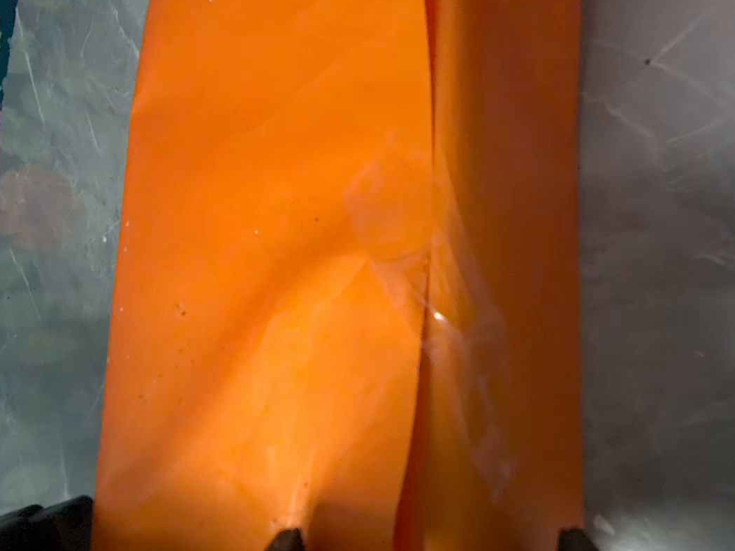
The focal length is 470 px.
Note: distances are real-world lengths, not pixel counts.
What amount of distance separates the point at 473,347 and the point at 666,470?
80 millimetres

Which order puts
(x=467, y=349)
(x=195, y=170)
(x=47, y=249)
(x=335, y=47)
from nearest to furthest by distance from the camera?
1. (x=467, y=349)
2. (x=335, y=47)
3. (x=195, y=170)
4. (x=47, y=249)

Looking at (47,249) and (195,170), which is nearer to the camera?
(195,170)

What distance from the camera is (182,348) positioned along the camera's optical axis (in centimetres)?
13.2

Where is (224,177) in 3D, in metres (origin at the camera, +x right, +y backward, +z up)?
(-0.036, -0.129, 0.024)

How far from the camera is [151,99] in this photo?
15.8 cm

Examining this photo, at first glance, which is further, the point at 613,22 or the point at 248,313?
the point at 613,22

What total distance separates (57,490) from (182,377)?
0.325 meters

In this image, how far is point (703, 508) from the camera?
110mm

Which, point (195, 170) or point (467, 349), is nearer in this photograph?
point (467, 349)

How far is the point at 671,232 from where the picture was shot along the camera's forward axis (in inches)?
4.81

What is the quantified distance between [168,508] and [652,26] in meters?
0.182

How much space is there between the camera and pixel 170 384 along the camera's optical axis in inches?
5.22

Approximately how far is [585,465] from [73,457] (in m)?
0.364

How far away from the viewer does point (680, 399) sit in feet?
0.382

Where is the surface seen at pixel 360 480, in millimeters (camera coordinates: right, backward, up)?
(0, -84, -34)

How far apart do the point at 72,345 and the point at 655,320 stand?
0.401 m

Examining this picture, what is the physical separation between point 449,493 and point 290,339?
0.045 m

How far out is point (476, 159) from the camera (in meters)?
0.089

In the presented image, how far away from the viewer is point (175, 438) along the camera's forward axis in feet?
0.410

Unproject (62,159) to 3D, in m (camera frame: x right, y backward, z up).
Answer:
(-0.256, -0.442, 0.093)

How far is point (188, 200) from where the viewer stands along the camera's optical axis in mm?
139

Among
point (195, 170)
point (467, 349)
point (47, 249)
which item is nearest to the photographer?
point (467, 349)
